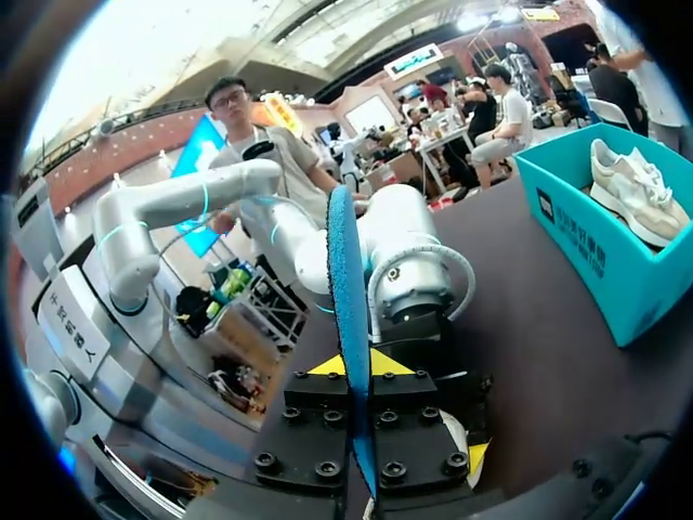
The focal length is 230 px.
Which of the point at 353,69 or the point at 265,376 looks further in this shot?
the point at 353,69

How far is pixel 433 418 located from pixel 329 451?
0.119 ft

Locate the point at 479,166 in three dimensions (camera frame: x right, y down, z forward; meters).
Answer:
(1.053, -0.903, 1.721)

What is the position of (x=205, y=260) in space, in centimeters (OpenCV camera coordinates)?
(-182.8, -6.9, 220.2)

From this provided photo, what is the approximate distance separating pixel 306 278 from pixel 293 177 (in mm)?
755

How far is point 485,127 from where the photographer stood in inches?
74.06

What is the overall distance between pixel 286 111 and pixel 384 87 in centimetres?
317.6

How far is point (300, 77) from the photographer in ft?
15.678

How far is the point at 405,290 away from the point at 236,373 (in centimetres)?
214.0

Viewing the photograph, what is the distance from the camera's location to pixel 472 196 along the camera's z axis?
0.626 metres

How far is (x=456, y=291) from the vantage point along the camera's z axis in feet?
1.281

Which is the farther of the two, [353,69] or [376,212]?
[353,69]

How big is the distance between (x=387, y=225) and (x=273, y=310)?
1984mm

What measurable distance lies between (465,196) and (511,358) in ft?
6.062

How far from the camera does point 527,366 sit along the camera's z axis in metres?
0.208

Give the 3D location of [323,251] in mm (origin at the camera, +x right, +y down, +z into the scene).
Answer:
(-52, -20, 303)

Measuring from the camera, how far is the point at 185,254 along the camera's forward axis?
2033 mm

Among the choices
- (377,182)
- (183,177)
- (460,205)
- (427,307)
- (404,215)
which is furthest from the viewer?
(377,182)

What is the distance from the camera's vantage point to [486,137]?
1678 millimetres

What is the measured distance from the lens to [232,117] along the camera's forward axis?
674 millimetres

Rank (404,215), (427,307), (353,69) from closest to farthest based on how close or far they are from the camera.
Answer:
(427,307) → (404,215) → (353,69)

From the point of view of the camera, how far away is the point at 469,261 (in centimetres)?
42.7

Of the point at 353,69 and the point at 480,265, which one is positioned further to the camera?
the point at 353,69
